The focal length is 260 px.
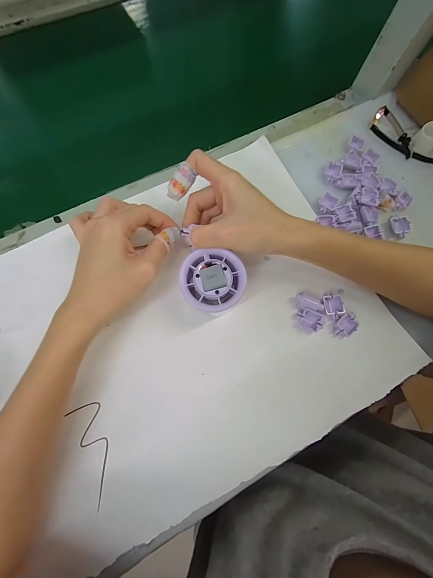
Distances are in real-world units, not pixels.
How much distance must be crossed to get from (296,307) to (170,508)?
0.716ft

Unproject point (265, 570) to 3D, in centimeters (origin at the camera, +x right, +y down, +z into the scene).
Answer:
(3.5, 20.1, 18.3)

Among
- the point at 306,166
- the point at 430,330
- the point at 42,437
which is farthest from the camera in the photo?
the point at 306,166

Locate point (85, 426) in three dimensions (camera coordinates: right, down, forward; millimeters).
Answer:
(-121, 128, 238)

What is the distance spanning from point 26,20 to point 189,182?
41.1 centimetres

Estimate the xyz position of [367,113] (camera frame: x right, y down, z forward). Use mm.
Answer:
(199, -231, 338)

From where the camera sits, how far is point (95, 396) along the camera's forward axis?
245mm

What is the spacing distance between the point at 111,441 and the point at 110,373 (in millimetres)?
60

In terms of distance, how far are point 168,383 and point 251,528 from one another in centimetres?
13.7

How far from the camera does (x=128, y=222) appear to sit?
8.02 inches

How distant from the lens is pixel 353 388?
0.248 meters

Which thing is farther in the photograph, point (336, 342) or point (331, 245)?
point (336, 342)

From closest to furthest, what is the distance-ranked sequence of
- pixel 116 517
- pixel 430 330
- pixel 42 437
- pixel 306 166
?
pixel 42 437 → pixel 116 517 → pixel 430 330 → pixel 306 166

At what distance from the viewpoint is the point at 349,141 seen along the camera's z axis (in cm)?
32.2

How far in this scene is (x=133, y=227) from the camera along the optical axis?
210mm

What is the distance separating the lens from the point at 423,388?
0.690 m

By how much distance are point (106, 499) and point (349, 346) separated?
26.9 centimetres

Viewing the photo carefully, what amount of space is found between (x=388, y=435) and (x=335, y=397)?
3.01 inches

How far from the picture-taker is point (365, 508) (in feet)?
0.627

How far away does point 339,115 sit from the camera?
34.8 cm

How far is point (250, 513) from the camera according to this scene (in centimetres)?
22.4

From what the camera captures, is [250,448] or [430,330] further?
[430,330]

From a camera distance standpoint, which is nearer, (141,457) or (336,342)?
(141,457)
